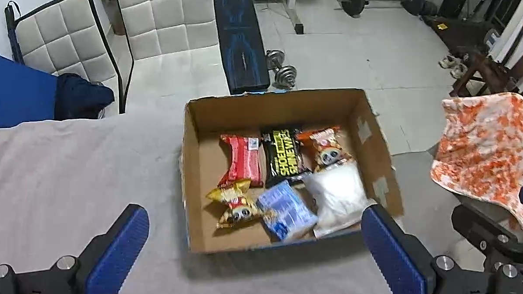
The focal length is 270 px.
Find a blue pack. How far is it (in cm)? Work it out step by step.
Position in the image: (287, 217)
Edges: (266, 229), (302, 198)
Span in the image = √((302 − 266)² + (229 − 198)²) = 48 px
Physical span ≈ 7.8 cm
Distance = focal length × physical span ÷ span in the image = 270 × 7.8 ÷ 48 = 43.9 cm
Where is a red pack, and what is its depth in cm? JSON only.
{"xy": [242, 160], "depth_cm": 46.4}
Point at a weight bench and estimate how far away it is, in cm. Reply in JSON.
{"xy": [241, 42], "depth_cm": 151.1}
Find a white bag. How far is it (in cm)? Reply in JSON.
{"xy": [337, 197], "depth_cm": 40.4}
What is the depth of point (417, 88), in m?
1.56
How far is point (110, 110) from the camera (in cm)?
93.0
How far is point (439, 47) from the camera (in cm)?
185.5
